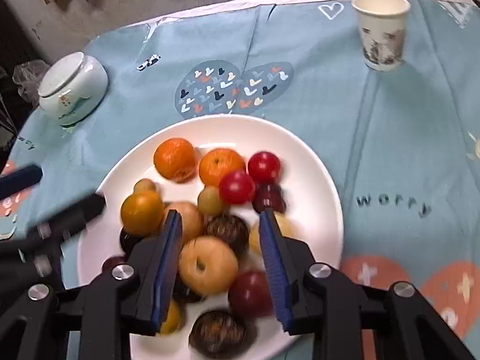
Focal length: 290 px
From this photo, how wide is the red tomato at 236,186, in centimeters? 3.1 cm
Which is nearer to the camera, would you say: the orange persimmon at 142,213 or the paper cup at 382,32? the orange persimmon
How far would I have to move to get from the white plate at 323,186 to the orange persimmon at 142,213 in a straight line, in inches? 5.9 in
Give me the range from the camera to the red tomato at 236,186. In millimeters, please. 235 mm
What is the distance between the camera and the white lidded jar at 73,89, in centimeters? 41.5 cm
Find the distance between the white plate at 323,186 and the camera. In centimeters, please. 22.3 cm
